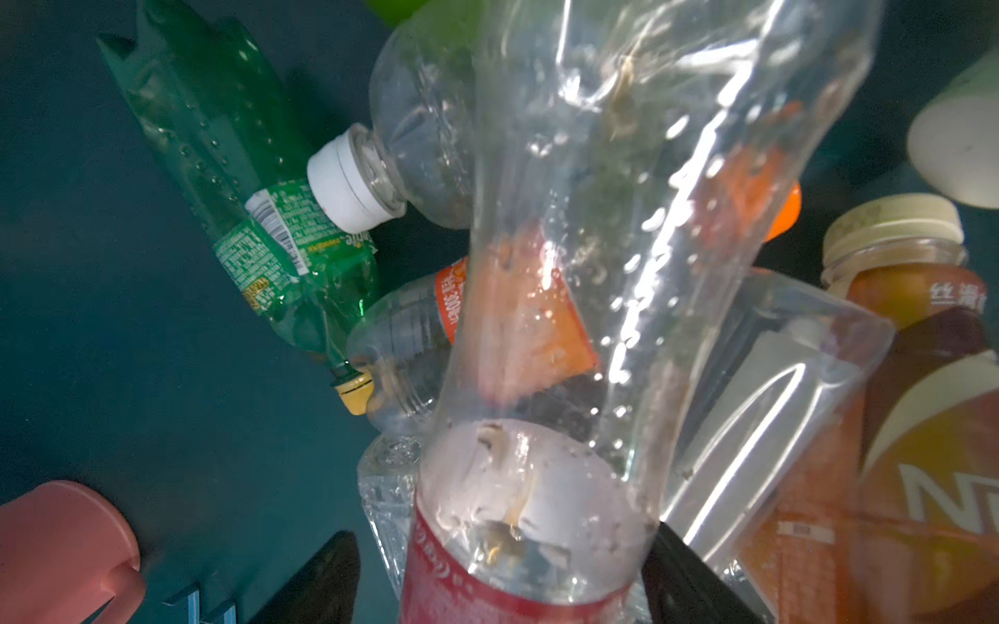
A speaker who always confuses left and right asks for 'the right one' of the white cap near (351, 206) and the green bottle near (199, 83) in this picture. Which do they actually want, the white cap near (351, 206) or the green bottle near (199, 83)? the green bottle
Suppose the frame gets spun around a half turn. Would the white cap near (351, 206) then be to the right or left of the green bottle near (199, 83)? left
